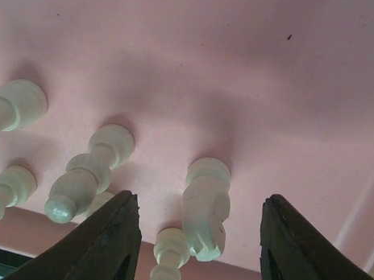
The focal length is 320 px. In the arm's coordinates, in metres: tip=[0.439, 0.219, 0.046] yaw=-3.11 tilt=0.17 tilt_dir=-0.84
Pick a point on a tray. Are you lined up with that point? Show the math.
Tray: pixel (223, 2)
Going straight down, the gripper lands at: (203, 210)
Gap right in the picture: about 0.004 m
Gap up in the picture: about 0.060 m
Picture right, in the arm's axes = (cos(yaw), sin(yaw)) = (cos(-3.11), sin(-3.11)) = (-1.000, -0.032)
Picture up, in the arm's axes = (-sin(yaw), cos(yaw)) = (0.032, -1.000)
Move = gap right * picture right + gap up * picture up = 0.004 * (-1.000, -0.032) + 0.060 * (0.032, -1.000) = (-0.002, -0.060) m
Target = tip + move = (0.439, 0.219) + (-0.002, -0.060) = (0.437, 0.159) m
Distance to move = sqrt((-0.002)^2 + (-0.060)^2) = 0.060 m
Lined up (within 0.02 m)? 0.060 >= 0.02, so no
